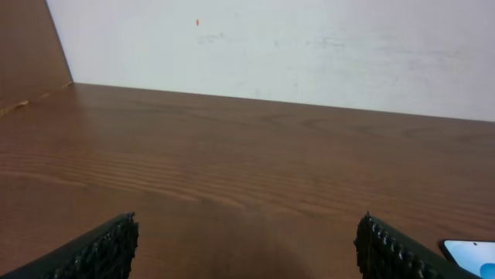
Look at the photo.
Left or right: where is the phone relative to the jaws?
right
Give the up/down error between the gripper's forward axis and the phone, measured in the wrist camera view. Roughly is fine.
down 156mm
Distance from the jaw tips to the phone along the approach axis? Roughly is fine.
118mm
